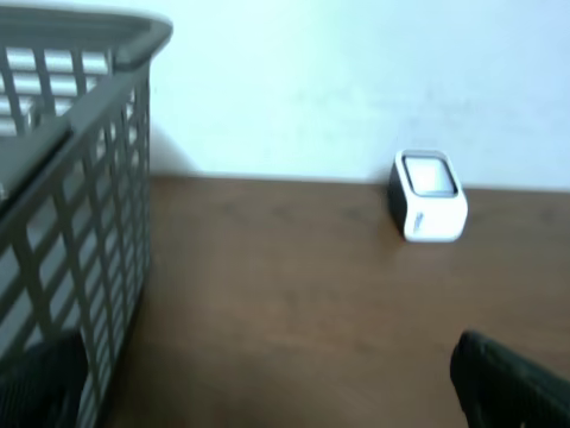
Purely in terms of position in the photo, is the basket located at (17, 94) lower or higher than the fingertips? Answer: The basket located at (17, 94) is higher in the photo.
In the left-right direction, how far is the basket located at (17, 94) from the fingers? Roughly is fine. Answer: Should be 24 cm left.
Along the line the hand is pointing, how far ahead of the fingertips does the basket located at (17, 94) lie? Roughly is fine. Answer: Roughly 31 cm.
